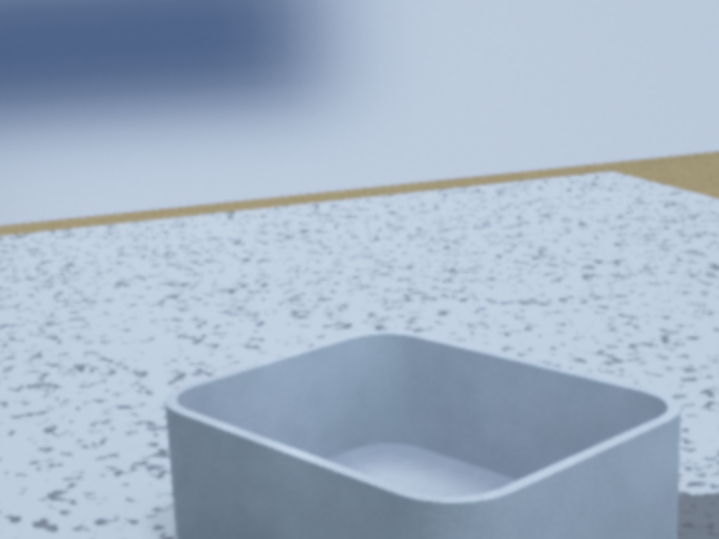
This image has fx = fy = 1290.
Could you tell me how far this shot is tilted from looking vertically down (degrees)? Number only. 77
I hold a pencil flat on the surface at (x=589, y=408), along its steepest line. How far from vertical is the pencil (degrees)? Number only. 0
